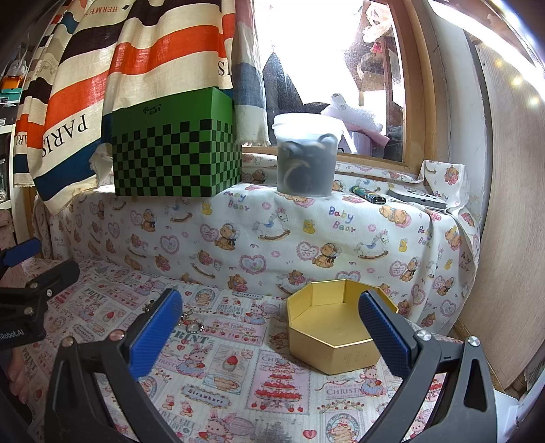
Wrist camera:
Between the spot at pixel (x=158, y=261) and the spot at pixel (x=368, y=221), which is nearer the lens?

The spot at pixel (x=368, y=221).

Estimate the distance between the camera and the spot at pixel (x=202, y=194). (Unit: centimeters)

23.5 cm.

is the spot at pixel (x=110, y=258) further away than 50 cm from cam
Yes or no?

No.

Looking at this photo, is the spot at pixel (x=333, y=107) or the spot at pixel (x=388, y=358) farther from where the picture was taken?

The spot at pixel (x=333, y=107).

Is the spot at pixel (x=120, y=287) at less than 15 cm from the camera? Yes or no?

No.

